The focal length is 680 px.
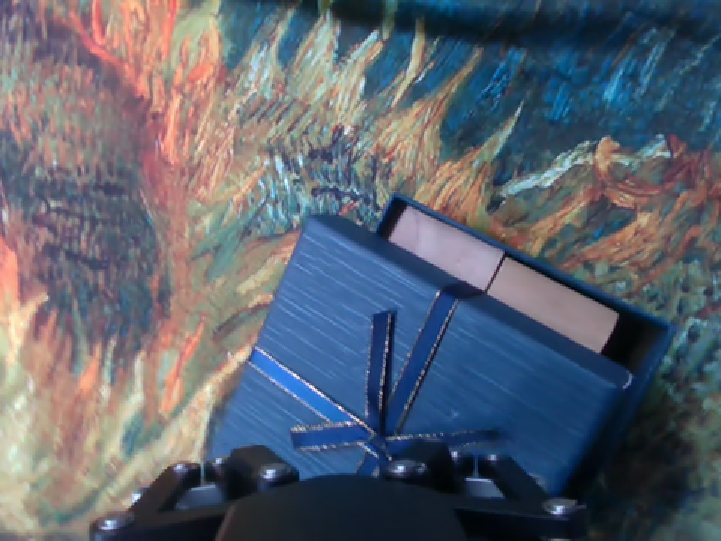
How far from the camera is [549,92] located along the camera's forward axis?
397 mm

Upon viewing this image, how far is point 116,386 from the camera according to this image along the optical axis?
423 millimetres

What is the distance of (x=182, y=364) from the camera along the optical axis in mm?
418

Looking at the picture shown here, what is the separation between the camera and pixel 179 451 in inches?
16.38

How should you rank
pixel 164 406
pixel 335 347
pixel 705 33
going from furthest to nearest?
pixel 164 406, pixel 705 33, pixel 335 347

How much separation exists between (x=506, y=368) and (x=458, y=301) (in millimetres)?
34

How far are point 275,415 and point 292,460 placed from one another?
2.3 centimetres

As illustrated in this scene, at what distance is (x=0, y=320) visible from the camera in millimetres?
435

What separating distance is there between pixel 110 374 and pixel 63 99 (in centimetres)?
17.9

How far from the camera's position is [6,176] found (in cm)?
43.9

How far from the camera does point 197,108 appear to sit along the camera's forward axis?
42.6cm

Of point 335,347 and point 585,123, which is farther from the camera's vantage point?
point 585,123

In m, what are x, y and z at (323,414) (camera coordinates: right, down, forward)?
(-0.017, 0.067, 0.315)

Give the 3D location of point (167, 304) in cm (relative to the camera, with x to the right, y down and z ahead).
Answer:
(-12.0, 2.1, 42.2)

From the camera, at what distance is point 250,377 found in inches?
13.10

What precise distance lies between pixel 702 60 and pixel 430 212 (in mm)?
186

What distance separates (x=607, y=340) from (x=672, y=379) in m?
0.079

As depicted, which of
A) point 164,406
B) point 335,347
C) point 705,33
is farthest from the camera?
point 164,406

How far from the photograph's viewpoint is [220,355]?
16.37 inches

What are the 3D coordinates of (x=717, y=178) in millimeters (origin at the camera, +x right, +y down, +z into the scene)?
(199, -51, 382)

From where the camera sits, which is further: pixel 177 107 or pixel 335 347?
pixel 177 107

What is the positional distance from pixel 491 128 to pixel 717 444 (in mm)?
215

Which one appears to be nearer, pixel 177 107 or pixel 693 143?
pixel 693 143
